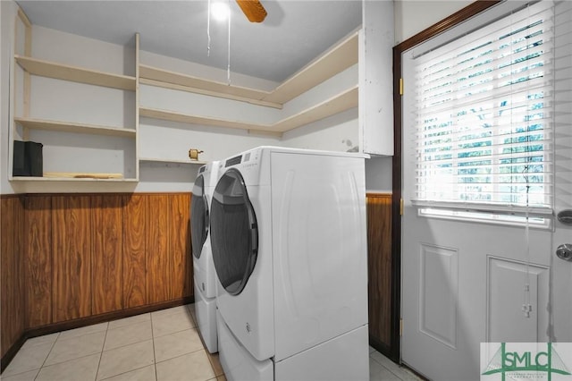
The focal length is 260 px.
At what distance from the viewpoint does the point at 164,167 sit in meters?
2.61

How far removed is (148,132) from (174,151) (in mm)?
294

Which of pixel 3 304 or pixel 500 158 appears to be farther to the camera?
pixel 3 304

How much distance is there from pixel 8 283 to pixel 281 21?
2790mm

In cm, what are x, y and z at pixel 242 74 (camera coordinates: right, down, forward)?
(-52, -138, 305)

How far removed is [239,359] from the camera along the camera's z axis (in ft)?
4.36

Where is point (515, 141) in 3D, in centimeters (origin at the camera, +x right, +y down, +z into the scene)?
(109, -23, 122)

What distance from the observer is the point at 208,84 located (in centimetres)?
266

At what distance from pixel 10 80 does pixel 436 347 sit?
133 inches

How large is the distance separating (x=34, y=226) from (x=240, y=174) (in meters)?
2.01

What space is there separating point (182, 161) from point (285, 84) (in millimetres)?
1290

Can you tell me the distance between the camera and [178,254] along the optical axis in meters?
2.62

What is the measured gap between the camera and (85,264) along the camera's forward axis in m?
2.25

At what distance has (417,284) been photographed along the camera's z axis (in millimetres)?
1649

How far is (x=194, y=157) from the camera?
253 centimetres

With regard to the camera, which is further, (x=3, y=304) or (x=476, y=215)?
(x=3, y=304)

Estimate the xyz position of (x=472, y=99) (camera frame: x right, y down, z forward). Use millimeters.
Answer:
(1001, -487, 1375)

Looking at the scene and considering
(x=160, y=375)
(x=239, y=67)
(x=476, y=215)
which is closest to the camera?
(x=476, y=215)

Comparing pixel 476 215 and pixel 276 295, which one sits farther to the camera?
pixel 476 215

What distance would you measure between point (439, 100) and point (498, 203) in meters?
0.67

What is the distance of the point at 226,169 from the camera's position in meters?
1.48

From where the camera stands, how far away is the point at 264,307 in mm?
1125

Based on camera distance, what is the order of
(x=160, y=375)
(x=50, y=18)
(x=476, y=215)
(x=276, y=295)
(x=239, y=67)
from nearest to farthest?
(x=276, y=295)
(x=476, y=215)
(x=160, y=375)
(x=50, y=18)
(x=239, y=67)
